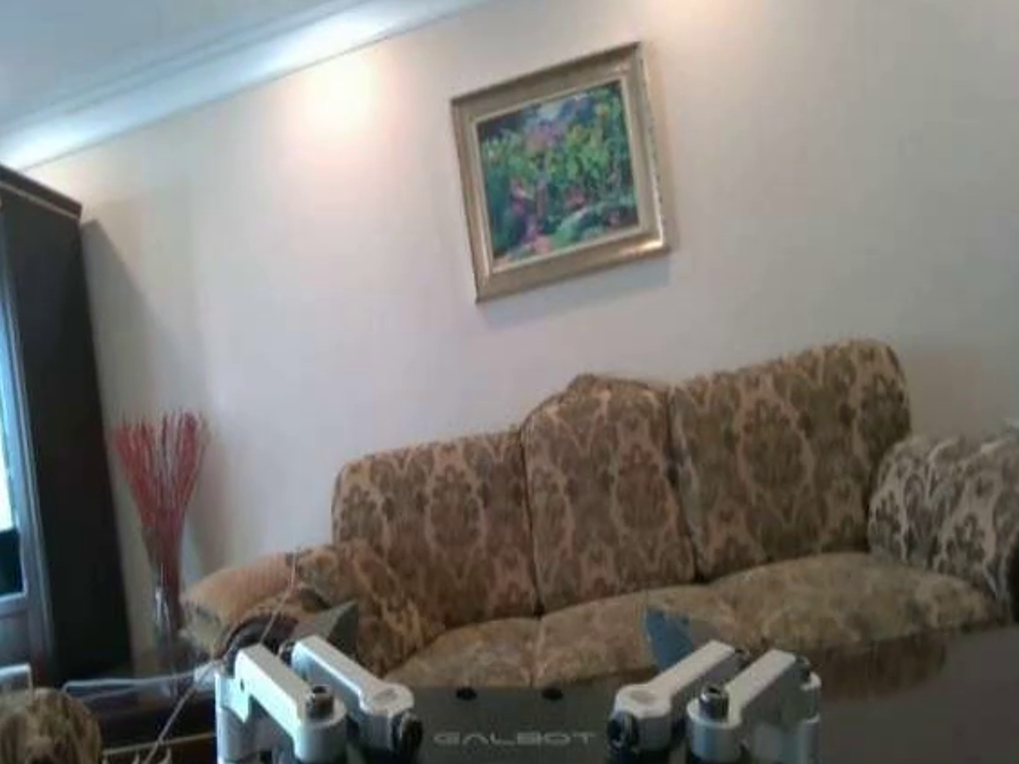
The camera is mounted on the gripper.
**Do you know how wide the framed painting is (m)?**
0.78 m

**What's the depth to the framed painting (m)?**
2.43 m

